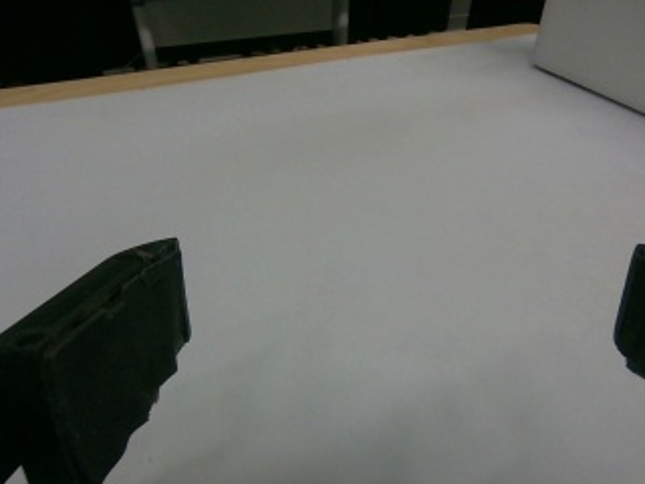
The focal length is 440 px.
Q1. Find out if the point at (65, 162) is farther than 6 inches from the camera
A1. yes

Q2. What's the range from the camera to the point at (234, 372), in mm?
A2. 175 millimetres

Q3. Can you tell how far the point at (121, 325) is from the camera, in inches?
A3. 2.8 inches

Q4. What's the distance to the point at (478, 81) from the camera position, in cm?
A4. 41.3 centimetres

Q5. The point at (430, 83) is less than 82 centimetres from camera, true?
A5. yes

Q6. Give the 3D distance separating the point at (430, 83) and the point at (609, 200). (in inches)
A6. 8.0 inches

